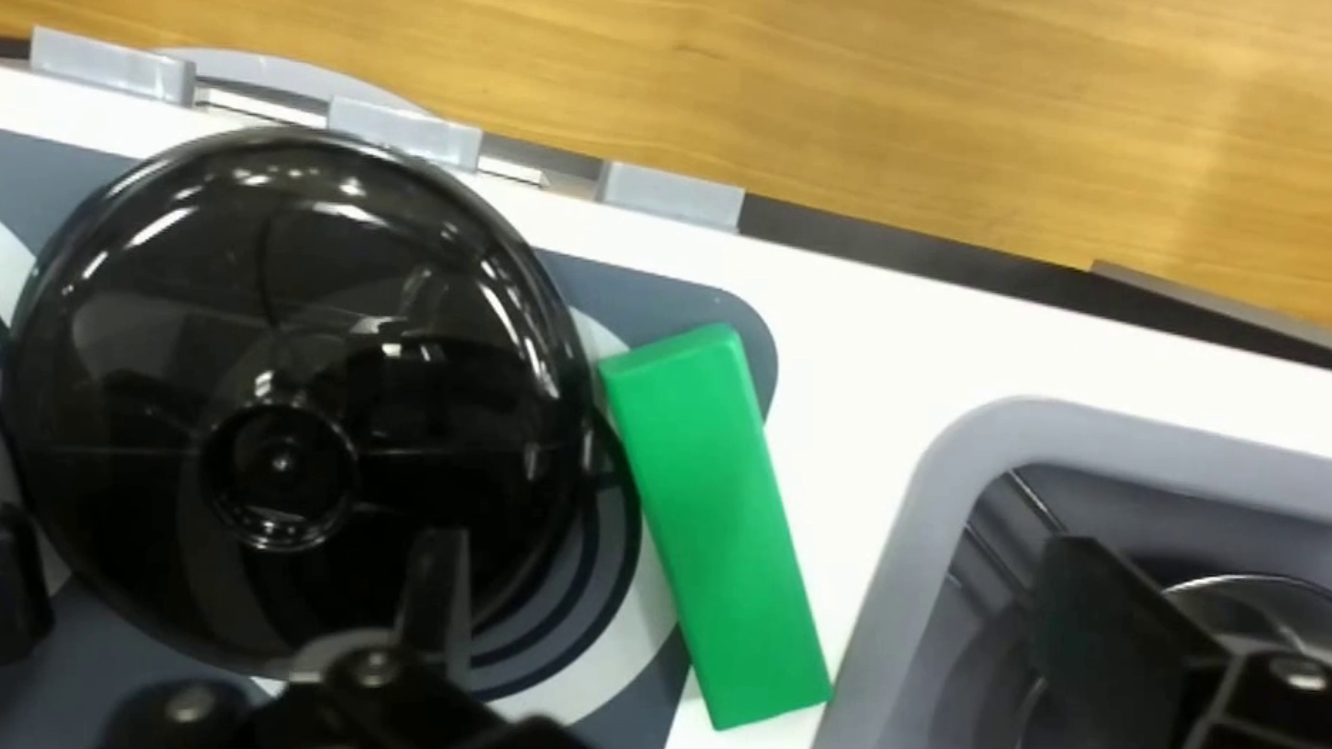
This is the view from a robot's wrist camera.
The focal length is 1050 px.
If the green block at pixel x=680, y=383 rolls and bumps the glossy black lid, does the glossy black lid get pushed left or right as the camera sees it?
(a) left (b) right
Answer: a
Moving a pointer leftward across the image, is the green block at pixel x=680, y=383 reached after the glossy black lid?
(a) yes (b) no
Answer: b
